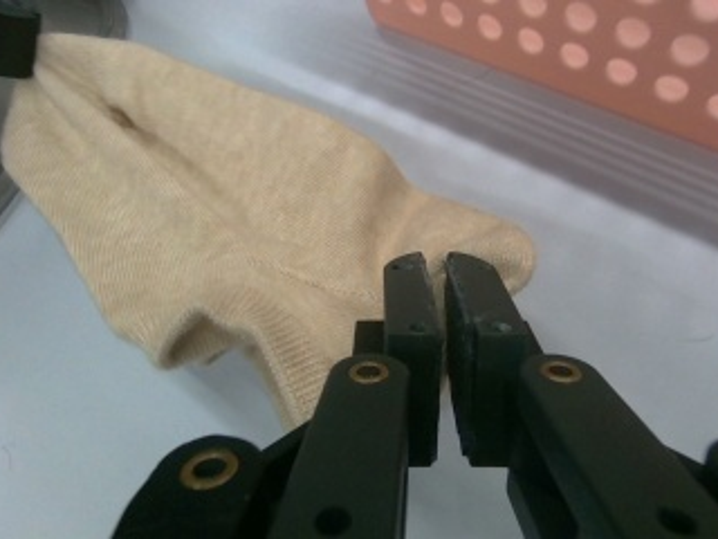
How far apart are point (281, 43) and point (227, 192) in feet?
0.353

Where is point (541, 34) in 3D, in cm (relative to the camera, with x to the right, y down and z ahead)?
(5.7, -7.3, 14.7)

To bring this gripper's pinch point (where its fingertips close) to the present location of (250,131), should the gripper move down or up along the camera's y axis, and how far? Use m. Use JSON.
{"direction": "up", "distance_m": 0.045}

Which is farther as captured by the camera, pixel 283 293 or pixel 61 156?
pixel 61 156

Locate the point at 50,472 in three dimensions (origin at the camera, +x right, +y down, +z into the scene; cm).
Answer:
(-10.5, 7.0, 17.5)

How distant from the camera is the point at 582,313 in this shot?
14.3 centimetres

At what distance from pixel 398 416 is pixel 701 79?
13.1 centimetres

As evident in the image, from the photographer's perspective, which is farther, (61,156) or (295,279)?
(61,156)

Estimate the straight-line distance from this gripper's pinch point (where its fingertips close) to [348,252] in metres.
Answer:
0.023

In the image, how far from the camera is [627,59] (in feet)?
0.444

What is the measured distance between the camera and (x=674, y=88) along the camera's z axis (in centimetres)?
13.4

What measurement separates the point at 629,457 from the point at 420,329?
0.033 meters

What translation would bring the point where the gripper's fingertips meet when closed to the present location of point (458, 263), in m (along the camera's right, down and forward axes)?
(0.002, -0.008, -0.018)

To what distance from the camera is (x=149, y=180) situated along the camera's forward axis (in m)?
0.130

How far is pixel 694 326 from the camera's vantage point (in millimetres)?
133

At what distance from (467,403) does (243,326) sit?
47 mm

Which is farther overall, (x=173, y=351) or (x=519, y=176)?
(x=519, y=176)

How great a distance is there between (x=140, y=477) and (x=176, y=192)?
3.95 inches

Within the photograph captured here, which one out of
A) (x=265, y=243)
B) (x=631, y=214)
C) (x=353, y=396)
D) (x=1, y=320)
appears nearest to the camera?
(x=353, y=396)

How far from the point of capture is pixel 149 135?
14.6 cm

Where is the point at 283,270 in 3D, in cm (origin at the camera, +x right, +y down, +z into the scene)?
(-1.7, 0.0, 11.7)

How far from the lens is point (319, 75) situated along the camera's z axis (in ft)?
0.662

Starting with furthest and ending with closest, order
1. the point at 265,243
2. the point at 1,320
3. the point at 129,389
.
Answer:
the point at 1,320 → the point at 129,389 → the point at 265,243

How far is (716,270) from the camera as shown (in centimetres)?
13.6

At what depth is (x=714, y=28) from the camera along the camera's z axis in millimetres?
111

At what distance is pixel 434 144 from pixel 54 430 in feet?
0.555

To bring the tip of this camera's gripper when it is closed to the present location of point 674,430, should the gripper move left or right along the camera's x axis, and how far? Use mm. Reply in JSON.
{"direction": "right", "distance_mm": 69}
